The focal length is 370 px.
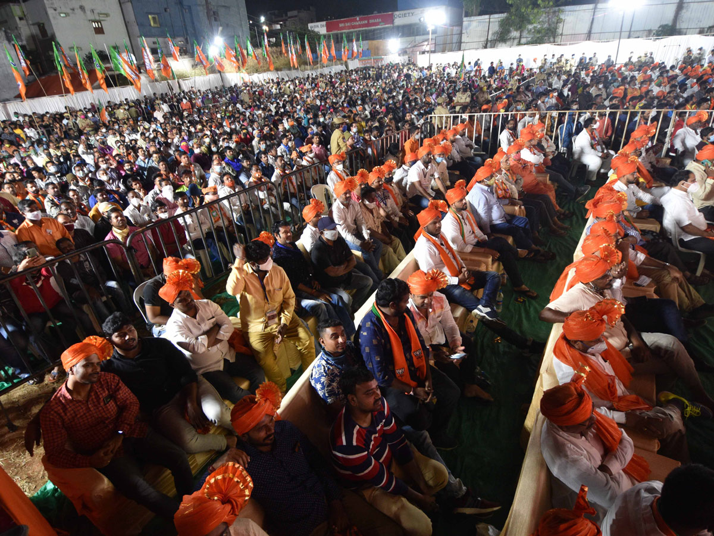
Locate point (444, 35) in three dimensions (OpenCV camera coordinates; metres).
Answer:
(9.62, -25.47, 40.44)

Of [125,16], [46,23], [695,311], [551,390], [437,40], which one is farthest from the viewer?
[437,40]

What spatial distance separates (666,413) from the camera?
2.77 m

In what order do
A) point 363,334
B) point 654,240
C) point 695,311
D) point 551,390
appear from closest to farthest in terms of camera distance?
point 551,390 < point 363,334 < point 695,311 < point 654,240

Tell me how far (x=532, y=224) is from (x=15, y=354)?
24.2ft

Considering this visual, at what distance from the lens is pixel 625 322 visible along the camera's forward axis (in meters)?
3.50

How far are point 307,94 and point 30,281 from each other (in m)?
23.5

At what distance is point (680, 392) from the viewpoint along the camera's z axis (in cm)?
355

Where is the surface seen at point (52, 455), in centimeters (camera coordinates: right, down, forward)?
(-190, 117, 231)

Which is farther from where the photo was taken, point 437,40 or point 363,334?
point 437,40

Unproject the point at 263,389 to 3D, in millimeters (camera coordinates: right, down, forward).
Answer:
(-563, 732, 2229)

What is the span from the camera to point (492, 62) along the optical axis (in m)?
28.0

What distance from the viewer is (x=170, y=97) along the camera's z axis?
916 inches

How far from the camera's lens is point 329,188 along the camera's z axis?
7.11 meters

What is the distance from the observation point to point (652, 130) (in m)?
8.28

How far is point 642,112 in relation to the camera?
9.84 m

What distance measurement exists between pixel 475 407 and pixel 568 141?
881cm

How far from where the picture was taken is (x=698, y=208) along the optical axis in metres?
5.81

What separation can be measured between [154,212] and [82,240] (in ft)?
4.58

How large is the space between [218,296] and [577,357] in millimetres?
4337

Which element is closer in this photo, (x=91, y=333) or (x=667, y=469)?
(x=667, y=469)

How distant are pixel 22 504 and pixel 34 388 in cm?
290
